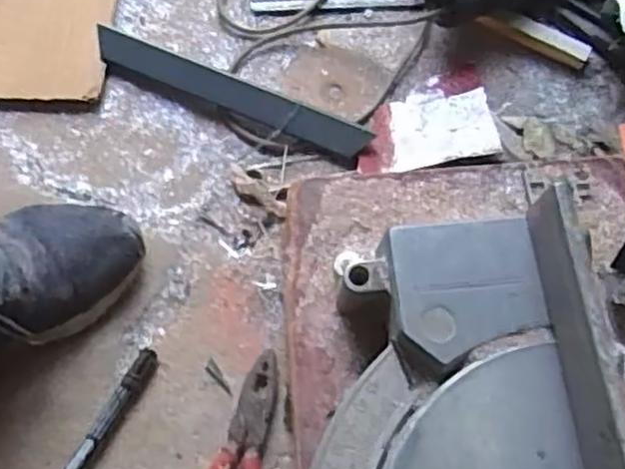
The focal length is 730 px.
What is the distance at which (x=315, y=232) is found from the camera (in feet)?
2.06

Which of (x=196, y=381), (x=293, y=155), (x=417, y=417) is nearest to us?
(x=417, y=417)

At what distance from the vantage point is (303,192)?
2.095ft

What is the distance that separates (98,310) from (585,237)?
394 mm

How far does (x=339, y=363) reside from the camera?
1.937 ft

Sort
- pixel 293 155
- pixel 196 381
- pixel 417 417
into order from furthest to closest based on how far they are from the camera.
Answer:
pixel 293 155 → pixel 196 381 → pixel 417 417

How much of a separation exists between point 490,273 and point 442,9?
0.927 feet

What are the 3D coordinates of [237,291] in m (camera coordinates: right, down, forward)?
(-0.065, 0.049, 0.638)

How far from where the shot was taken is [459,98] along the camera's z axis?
2.269ft

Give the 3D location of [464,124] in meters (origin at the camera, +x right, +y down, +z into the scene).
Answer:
(0.143, -0.104, 0.674)

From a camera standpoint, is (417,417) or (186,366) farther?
(186,366)

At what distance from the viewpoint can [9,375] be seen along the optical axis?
61.4 centimetres

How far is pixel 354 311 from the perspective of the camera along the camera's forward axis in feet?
1.97

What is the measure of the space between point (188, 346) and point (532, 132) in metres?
0.37

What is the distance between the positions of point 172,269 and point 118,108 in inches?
6.96

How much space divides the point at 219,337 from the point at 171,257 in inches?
3.29

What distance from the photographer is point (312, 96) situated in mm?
702

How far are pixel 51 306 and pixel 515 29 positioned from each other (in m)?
0.51

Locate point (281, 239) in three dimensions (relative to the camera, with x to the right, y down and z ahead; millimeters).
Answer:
(-28, 4, 651)

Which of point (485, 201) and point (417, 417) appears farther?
point (485, 201)

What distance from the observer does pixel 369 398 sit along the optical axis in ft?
1.72

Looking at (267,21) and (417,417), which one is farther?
(267,21)

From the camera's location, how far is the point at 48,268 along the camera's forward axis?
0.59 metres
